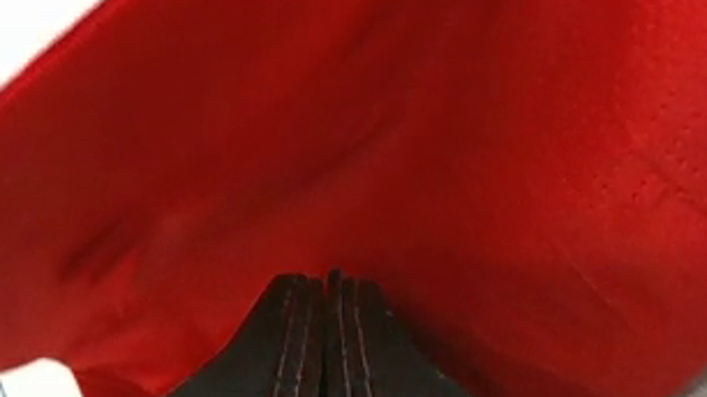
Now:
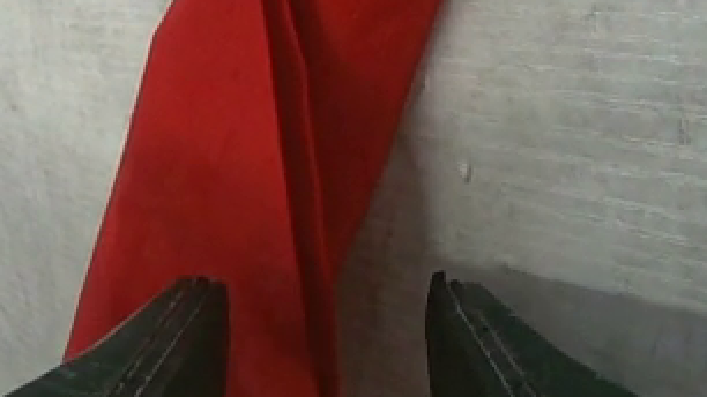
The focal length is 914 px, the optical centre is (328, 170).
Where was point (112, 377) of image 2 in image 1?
on the gripper
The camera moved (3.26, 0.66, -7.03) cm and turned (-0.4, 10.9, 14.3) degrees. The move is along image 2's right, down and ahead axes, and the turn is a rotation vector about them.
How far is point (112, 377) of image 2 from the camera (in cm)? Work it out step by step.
In image 1: it moves with the camera, so can't triangulate
Estimated depth ≈ 9.6 cm
